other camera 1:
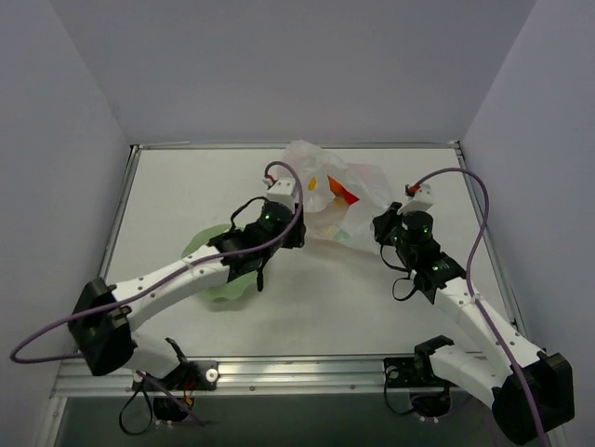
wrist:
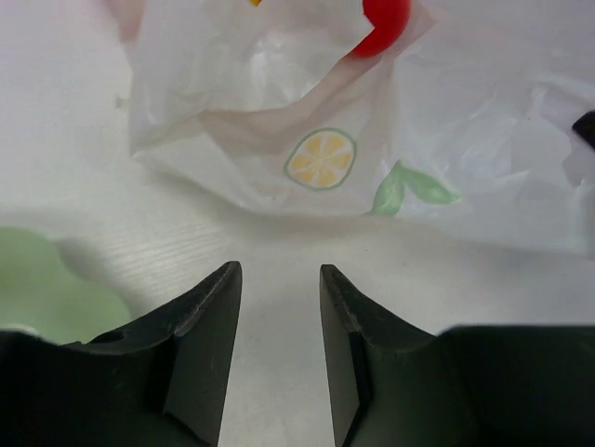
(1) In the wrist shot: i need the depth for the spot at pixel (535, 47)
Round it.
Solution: 46cm
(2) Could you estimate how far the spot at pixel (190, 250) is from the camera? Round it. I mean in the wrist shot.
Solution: 32cm
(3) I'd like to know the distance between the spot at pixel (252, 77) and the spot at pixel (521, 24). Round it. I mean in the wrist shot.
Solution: 43cm
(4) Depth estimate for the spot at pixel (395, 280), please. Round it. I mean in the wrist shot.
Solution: 36cm
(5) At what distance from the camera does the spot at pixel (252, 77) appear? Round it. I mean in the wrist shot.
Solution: 24cm
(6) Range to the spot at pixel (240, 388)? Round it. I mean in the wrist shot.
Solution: 31cm
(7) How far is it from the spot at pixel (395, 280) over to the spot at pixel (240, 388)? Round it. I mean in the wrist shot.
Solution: 18cm
